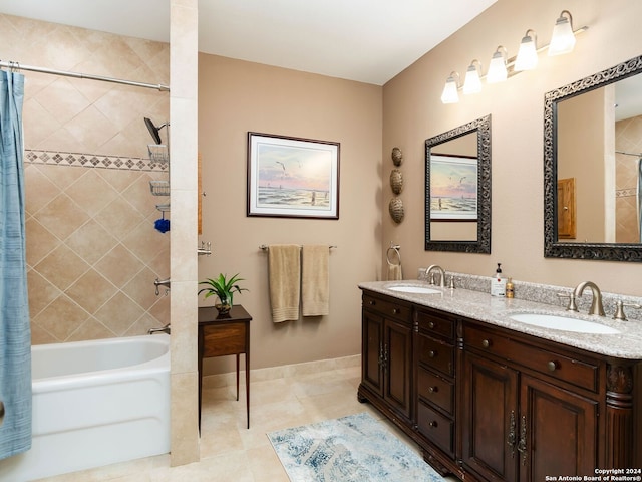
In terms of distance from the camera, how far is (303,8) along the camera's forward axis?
2266 millimetres

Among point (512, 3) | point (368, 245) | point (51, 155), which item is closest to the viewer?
point (512, 3)

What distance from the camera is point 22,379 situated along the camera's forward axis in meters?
1.74

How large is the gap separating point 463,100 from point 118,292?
2922mm

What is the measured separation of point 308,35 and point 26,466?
3156 mm

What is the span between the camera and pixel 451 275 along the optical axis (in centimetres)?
250

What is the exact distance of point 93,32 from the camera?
8.40 ft

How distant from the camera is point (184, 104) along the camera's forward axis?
6.16 feet

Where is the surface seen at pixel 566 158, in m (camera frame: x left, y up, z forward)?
(-1.26, 0.43, 1.78)

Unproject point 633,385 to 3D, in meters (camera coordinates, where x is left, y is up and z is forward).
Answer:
(-0.99, -0.45, 1.09)

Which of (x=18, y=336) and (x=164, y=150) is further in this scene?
(x=164, y=150)

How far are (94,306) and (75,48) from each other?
190 cm

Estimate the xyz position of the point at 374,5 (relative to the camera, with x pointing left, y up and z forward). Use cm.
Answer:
(-35, 153, 224)

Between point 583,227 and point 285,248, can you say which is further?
point 285,248

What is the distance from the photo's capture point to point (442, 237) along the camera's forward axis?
2.64 m

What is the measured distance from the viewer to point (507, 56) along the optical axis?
82.7 inches

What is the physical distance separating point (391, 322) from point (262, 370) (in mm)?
1371

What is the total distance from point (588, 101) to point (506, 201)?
25.1 inches

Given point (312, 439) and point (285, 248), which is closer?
point (312, 439)

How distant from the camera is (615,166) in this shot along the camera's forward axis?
62.8 inches

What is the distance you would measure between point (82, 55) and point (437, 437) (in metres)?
3.47

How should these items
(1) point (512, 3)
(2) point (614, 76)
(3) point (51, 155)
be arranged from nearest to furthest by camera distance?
(2) point (614, 76)
(1) point (512, 3)
(3) point (51, 155)

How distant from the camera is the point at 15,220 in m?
1.80
